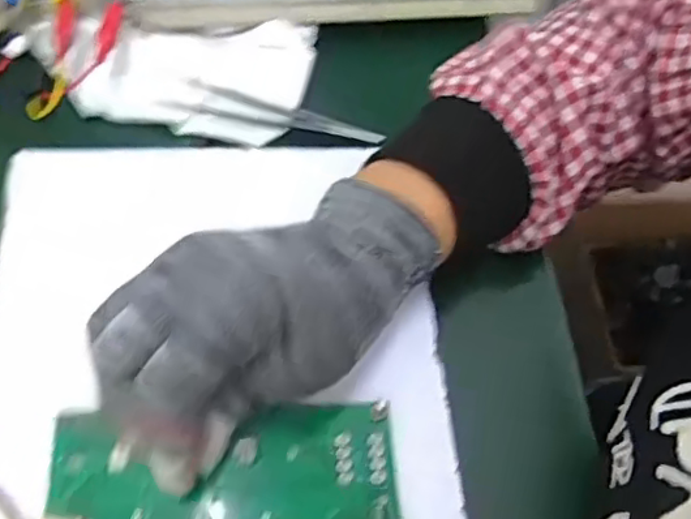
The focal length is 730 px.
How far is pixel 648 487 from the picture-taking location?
0.251m

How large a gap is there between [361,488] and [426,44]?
0.253 metres

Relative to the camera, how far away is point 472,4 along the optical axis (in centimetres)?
41.9

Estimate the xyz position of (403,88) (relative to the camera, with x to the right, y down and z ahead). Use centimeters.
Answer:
(3.2, -9.6, 41.6)

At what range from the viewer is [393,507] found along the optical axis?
0.288 meters

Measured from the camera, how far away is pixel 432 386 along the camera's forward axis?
315mm

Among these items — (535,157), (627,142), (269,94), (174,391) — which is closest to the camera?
(174,391)

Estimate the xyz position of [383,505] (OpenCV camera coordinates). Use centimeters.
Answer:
(1.5, 9.7, 28.7)

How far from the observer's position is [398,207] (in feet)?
0.979

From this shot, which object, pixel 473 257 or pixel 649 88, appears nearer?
pixel 649 88

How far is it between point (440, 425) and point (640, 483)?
0.082 m

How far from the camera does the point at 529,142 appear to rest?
0.320m

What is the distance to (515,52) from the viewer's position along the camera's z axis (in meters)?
0.344

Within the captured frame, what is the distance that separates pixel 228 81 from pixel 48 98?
91 millimetres

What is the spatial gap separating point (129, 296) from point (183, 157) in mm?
116

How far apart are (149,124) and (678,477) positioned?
29.1 centimetres

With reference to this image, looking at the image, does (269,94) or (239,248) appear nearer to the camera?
(239,248)

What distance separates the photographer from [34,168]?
0.348 metres

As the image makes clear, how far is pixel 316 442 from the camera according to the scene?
0.971ft

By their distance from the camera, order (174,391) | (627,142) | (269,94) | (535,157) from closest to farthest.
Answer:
(174,391)
(535,157)
(627,142)
(269,94)

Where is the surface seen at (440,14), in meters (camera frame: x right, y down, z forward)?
(0.053, -0.137, 0.416)

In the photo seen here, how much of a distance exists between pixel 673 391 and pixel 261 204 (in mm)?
204
